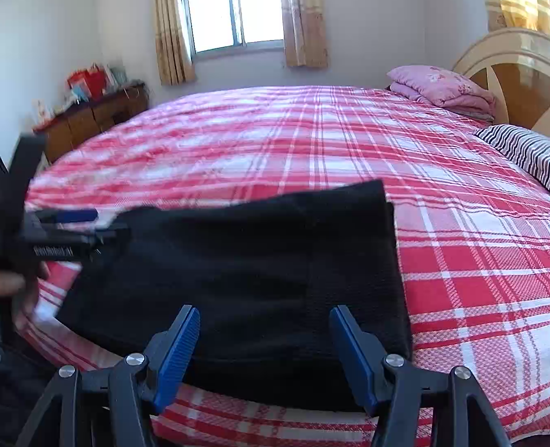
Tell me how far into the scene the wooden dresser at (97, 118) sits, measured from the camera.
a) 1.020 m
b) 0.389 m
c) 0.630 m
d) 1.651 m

d)

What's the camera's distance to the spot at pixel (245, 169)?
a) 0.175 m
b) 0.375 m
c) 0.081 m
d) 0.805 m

b)

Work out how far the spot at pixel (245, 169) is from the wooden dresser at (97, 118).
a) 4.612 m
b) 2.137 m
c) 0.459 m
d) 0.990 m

b)

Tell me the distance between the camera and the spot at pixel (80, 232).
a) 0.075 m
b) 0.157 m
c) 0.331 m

b)

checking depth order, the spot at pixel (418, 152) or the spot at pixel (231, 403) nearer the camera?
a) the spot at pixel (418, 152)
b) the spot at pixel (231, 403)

b)

